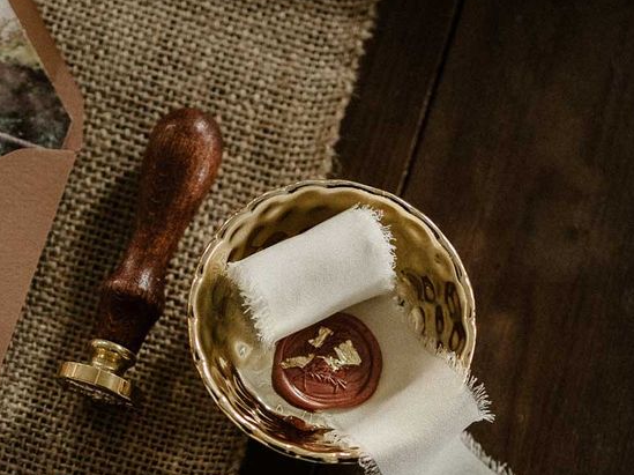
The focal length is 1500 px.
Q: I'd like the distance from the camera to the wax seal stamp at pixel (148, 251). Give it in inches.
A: 14
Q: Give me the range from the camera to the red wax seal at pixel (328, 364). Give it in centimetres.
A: 37
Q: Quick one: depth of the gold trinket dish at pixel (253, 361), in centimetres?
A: 37
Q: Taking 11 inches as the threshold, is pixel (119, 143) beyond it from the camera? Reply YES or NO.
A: YES
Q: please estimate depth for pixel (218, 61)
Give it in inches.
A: 15
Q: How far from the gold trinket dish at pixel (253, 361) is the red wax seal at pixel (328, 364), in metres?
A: 0.02
